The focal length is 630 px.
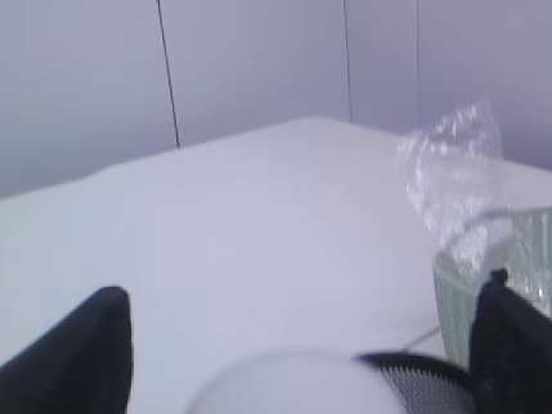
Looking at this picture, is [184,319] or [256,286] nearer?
[184,319]

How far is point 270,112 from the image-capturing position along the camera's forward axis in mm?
1061

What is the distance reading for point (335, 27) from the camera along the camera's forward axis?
3.515 ft

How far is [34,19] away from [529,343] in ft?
2.770

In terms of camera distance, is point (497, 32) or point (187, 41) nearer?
point (497, 32)

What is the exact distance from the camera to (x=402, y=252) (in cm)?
59.8

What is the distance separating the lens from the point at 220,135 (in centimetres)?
102.4

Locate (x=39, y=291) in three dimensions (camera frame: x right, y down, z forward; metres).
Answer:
(-0.214, 0.075, 0.587)

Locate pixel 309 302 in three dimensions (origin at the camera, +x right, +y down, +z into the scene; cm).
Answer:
(2.8, 7.9, 53.0)

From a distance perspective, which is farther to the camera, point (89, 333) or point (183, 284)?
point (183, 284)

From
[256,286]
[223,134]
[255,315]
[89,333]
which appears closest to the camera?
[89,333]

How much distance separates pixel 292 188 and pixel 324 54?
0.389m

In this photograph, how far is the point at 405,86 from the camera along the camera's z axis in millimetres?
1007

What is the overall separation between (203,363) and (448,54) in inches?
24.94

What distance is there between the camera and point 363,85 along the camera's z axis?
3.593 feet

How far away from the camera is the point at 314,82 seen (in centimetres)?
108.6

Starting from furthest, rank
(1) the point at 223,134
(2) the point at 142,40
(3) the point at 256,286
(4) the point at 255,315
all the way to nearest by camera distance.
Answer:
(1) the point at 223,134 → (2) the point at 142,40 → (3) the point at 256,286 → (4) the point at 255,315

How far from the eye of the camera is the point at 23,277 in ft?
2.024

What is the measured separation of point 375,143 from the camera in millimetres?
928

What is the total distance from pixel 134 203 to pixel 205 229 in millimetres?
134

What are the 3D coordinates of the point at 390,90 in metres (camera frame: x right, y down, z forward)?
(0.190, -0.194, 1.039)

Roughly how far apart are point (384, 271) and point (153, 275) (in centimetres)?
21.1

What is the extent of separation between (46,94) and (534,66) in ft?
2.099
